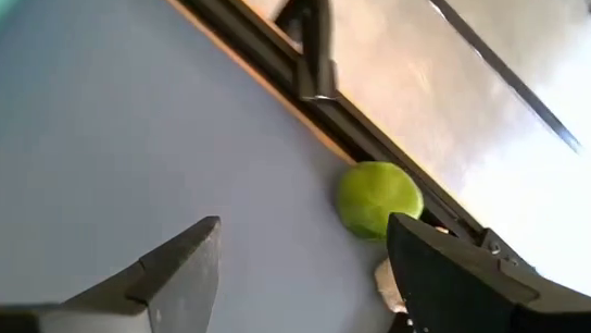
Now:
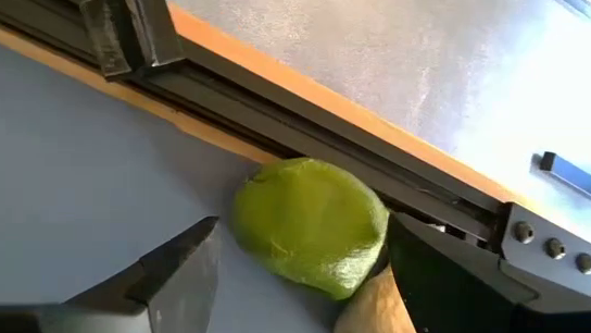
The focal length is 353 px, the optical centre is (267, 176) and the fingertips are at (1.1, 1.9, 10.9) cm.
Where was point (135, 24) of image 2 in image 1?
[320, 75]
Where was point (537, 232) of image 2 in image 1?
[500, 248]
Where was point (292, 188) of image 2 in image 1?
[380, 175]
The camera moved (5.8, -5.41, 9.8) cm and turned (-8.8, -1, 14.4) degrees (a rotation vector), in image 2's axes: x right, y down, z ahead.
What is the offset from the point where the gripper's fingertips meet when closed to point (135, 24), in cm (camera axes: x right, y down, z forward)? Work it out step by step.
In image 1: (320, 75)
Lens distortion: small
With the camera's turn undone = (320, 75) rotated by (8.8, 1, -14.4) degrees = (294, 2)
Shift in x = 294 - 135 = 159 px
Pixels from centre = 294 - 267 = 27 px
Depth = (focal length · move right - pixels from centre · move ahead) / shift = (353 · 5.8 - 27 · 9.8) / 159 = (2047.4 - 264.6) / 159 = 1782.8 / 159 = 11.2 cm
Right of the camera = (x - centre x) · depth / focal length = (135 - 267) · 11.2 / 353 = -4.2 cm
Down from the camera = (y - centre y) · depth / focal length = (24 - 176) · 11.2 / 353 = -4.8 cm
From the fingertips = (right, down, depth) - fingertips = (-4.2, -4.8, 11.2) - (1.1, 1.9, 10.9) = (-5.3, -6.7, 0.3) cm
Would the fingertips close on that exact spot? no
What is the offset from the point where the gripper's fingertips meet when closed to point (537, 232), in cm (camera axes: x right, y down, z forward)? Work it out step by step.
In image 1: (500, 248)
Lens distortion: small
With the camera's turn undone = (500, 248) rotated by (8.8, 1, -14.4) degrees = (511, 133)
Shift in y = 133 - 232 = -99 px
Pixels from centre = 133 - 176 = -43 px
Depth = (focal length · move down - pixels from centre · move ahead) / shift = (353 · (-5.41) - (-43) · 9.8) / (-99) = (-1909.73 - (-421.4)) / (-99) = -1488.33 / (-99) = 15.0 cm
Right of the camera = (x - centre x) · depth / focal length = (537 - 267) · 15.0 / 353 = 11.5 cm
Down from the camera = (y - centre y) · depth / focal length = (232 - 176) · 15.0 / 353 = 2.4 cm
From the fingertips = (right, down, depth) - fingertips = (11.5, 2.4, 15.0) - (1.1, 1.9, 10.9) = (10.4, 0.5, 4.1) cm
Would the fingertips close on that exact spot? no
